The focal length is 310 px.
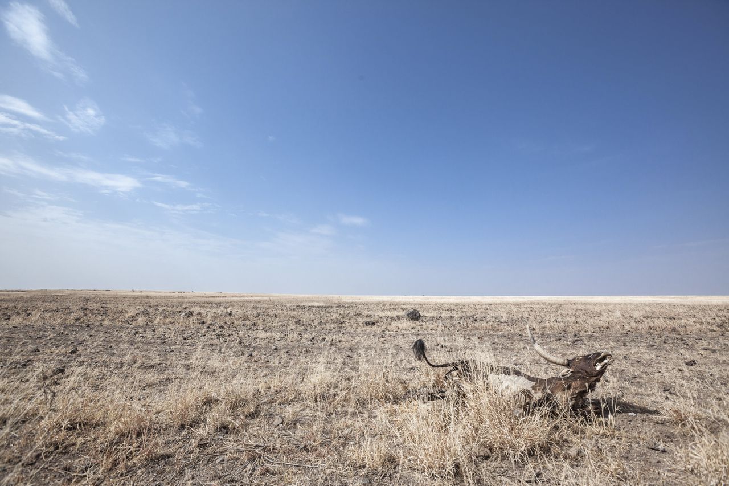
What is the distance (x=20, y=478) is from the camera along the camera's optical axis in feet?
10.9

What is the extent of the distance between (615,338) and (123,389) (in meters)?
18.3

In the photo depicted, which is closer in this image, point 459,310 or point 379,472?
point 379,472

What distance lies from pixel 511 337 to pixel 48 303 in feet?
144

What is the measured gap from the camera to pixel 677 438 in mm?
4172

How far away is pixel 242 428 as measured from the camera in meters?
4.78

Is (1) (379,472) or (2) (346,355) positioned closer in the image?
(1) (379,472)

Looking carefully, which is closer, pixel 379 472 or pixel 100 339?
pixel 379 472

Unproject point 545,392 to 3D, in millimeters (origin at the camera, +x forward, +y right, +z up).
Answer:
(4312, 2535, -2093)

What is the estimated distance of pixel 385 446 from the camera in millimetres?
3949

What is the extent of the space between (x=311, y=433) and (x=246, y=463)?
103cm

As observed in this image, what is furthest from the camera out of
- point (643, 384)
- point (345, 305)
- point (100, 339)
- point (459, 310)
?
point (345, 305)

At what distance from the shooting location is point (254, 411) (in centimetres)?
548

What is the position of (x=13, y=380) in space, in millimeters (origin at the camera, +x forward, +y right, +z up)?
(6781, -7714, -3028)

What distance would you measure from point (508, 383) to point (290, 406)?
12.7 feet

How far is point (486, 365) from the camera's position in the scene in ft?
18.0

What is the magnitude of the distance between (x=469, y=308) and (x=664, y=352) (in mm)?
27340

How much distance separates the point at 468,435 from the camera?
4066 mm

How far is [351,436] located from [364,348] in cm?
775

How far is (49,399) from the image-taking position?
5410mm

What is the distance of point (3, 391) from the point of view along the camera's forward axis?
5777mm

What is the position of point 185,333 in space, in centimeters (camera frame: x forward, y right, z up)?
(1559, -902, -457)

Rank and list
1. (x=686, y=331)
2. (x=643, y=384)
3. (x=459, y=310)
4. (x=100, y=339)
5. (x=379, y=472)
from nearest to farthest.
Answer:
(x=379, y=472) → (x=643, y=384) → (x=100, y=339) → (x=686, y=331) → (x=459, y=310)
